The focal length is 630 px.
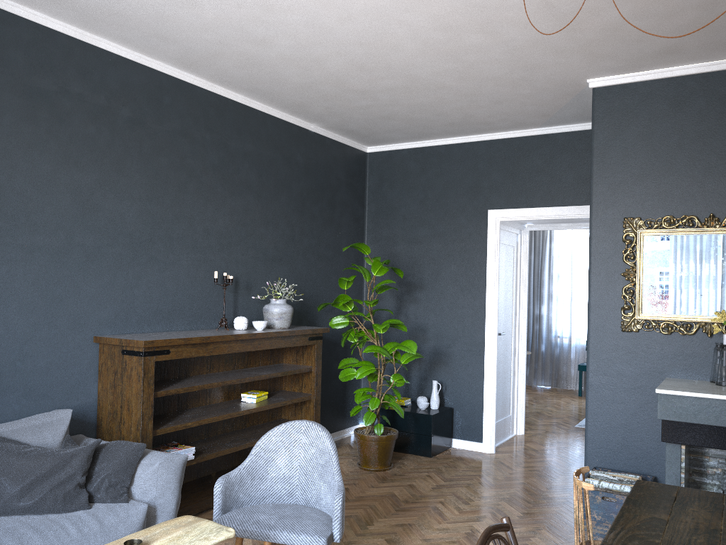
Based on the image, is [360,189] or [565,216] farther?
[360,189]

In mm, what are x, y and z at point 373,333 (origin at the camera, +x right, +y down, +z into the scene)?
(96, 440, 5469)

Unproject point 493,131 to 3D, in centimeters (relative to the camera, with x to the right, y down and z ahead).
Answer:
(121, -141, 586)

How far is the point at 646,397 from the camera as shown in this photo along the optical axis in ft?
13.7

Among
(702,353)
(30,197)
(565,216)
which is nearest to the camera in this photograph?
(30,197)

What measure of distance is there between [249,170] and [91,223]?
1.53 m

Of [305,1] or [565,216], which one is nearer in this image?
[305,1]

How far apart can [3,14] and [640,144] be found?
12.9 ft

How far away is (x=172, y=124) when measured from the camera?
438cm

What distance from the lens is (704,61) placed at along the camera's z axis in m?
3.99

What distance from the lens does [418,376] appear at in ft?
20.7

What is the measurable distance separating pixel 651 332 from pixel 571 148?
2.07 m

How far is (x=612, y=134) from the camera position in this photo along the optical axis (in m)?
4.33

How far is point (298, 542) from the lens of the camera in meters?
2.78

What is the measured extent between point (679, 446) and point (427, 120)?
3.32m

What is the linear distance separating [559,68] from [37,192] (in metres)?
3.34

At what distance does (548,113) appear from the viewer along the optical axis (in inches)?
206

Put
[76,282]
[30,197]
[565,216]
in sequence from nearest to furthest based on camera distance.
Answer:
1. [30,197]
2. [76,282]
3. [565,216]

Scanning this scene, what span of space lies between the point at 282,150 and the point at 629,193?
111 inches

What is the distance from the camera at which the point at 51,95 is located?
3612 millimetres

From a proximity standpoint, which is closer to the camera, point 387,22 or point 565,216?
point 387,22

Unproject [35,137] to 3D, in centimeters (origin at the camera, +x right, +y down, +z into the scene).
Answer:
(-184, -82, 354)

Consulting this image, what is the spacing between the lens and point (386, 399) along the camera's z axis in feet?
17.9
